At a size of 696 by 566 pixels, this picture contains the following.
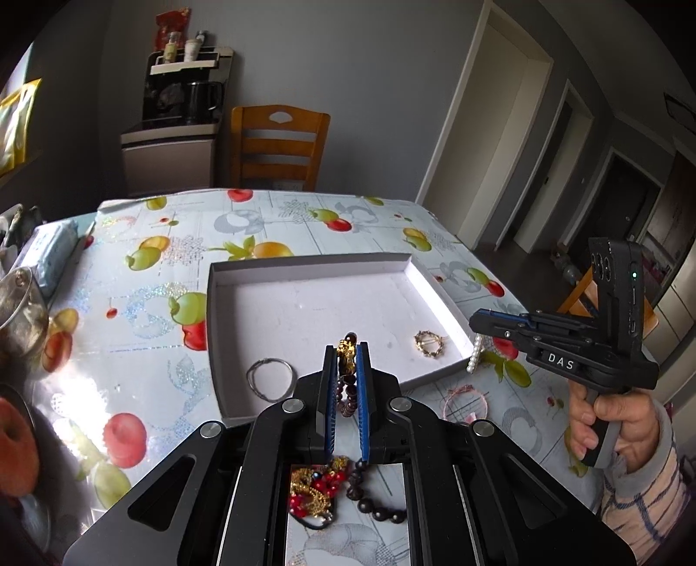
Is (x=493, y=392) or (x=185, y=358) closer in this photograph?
(x=185, y=358)

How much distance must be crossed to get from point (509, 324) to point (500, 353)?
18.8cm

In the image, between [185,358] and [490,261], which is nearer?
[185,358]

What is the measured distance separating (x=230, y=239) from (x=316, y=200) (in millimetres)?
236

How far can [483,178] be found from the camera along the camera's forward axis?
208.5 cm

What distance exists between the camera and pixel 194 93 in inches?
29.47

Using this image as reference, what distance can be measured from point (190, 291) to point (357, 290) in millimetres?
225

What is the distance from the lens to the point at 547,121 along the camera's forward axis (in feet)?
5.091

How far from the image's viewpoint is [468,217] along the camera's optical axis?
7.727 ft

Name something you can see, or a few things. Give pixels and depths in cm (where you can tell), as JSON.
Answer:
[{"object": "round gold hairpin", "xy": [429, 343], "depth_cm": 32.5}, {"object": "tissue pack", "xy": [52, 253]}, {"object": "dark wire ring", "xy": [270, 378]}, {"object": "wooden chair", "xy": [279, 148], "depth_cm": 101.5}, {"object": "apple", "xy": [13, 449]}, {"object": "dark red bead strand", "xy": [347, 383]}]

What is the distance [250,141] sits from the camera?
3.092 ft

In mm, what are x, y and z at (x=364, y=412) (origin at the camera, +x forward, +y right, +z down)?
(82, 5, 41)

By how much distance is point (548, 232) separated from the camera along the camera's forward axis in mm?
2770

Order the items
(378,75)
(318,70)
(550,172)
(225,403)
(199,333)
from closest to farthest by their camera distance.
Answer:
1. (225,403)
2. (199,333)
3. (318,70)
4. (378,75)
5. (550,172)

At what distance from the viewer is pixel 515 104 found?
61.78 inches

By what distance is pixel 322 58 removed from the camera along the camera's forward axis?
0.951 m

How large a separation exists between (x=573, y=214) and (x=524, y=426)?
4.151m

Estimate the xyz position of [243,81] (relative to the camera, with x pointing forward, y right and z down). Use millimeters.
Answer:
(915, -494, -973)
